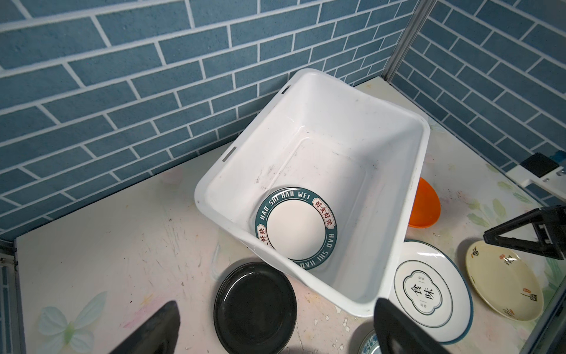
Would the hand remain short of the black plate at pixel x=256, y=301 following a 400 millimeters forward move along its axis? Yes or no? No.
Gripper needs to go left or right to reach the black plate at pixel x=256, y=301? left
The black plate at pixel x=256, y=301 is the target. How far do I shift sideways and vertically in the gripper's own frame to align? Left by 31 millimeters and down by 247 millimeters.
